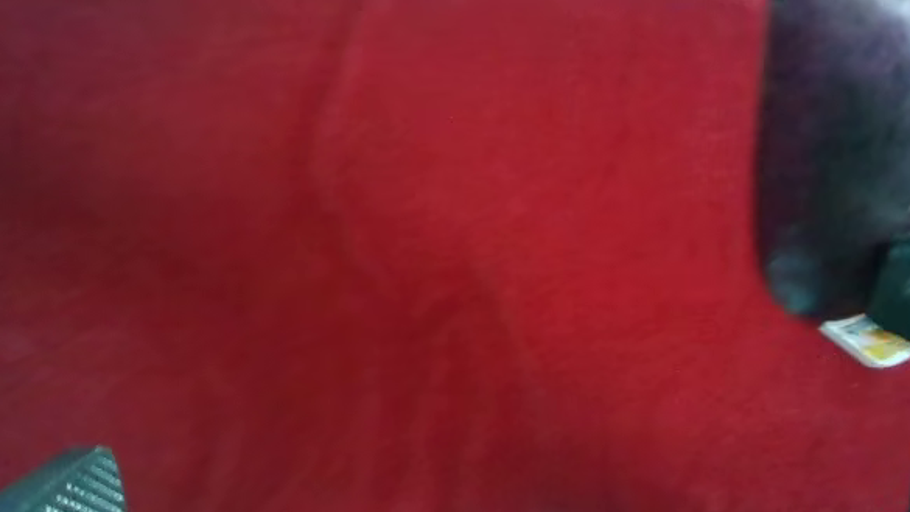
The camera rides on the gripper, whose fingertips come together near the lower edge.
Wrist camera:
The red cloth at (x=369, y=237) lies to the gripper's left.
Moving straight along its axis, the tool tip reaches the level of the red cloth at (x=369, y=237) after 12.2 inches.
